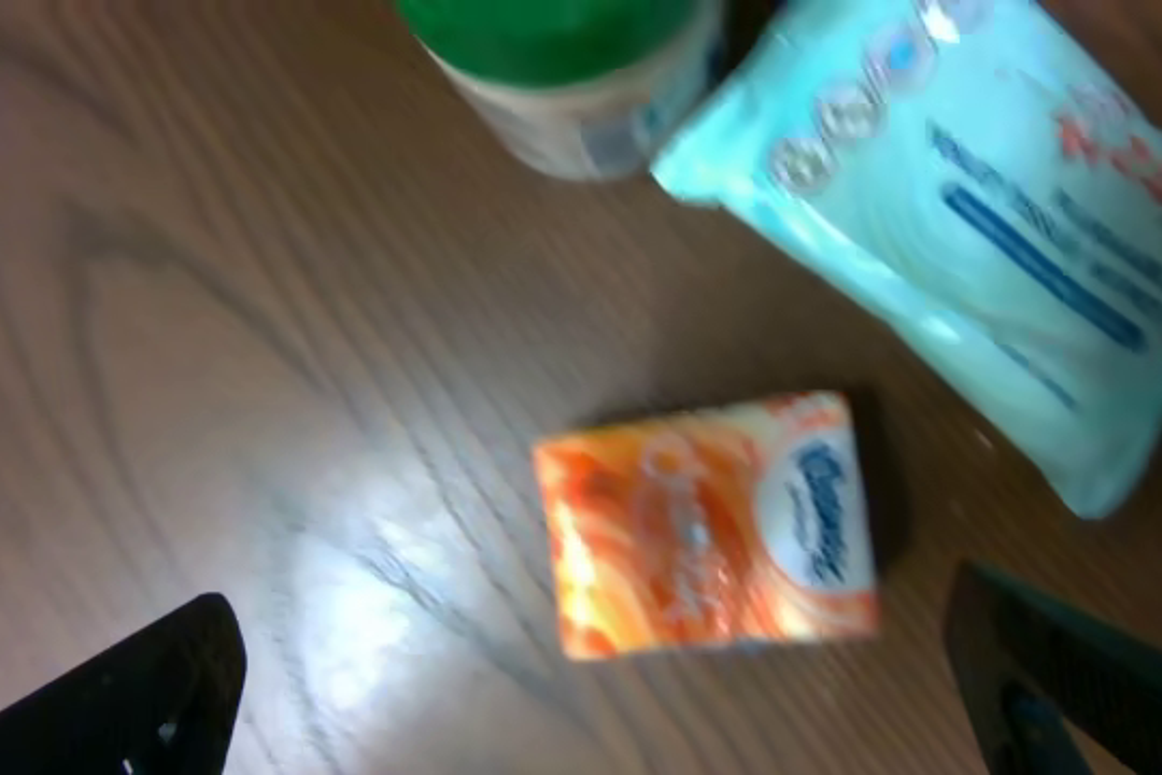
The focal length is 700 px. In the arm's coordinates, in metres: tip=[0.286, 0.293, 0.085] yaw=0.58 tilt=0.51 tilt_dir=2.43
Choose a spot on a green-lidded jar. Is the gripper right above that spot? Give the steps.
Green-lidded jar: pixel (562, 63)
Going straight down, the gripper lands at: (618, 555)
Offset right in the image ~ -0.005 m
Offset up in the image ~ 0.091 m
Image right, in the arm's axes = (cos(yaw), sin(yaw)) = (cos(0.58), sin(0.58)) = (0.836, 0.548)
Image up, in the arm's axes = (-sin(yaw), cos(yaw)) = (-0.548, 0.836)
Move = offset right * image right + offset up * image up = -0.005 * (0.836, 0.548) + 0.091 * (-0.548, 0.836) = (-0.054, 0.073) m
Target = tip + move = (0.286, 0.293) + (-0.054, 0.073) = (0.232, 0.366) m
Distance to move = sqrt((-0.054)**2 + 0.073**2) = 0.091 m
Lined up (within 0.02 m)? 0.091 >= 0.02, so no
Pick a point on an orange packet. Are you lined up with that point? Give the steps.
Orange packet: pixel (709, 547)
Going straight down, the gripper lands at: (618, 555)
Offset right in the image ~ 0.021 m
Offset up in the image ~ 0.002 m
Image right, in the arm's axes = (cos(yaw), sin(yaw)) = (cos(0.58), sin(0.58)) = (0.836, 0.548)
Image up, in the arm's axes = (-sin(yaw), cos(yaw)) = (-0.548, 0.836)
Move = offset right * image right + offset up * image up = 0.021 * (0.836, 0.548) + 0.002 * (-0.548, 0.836) = (0.016, 0.013) m
Target = tip + move = (0.286, 0.293) + (0.016, 0.013) = (0.302, 0.306) m
Distance to move = sqrt(0.016**2 + 0.013**2) = 0.021 m
Lined up (within 0.02 m)? 0.021 >= 0.02, so no
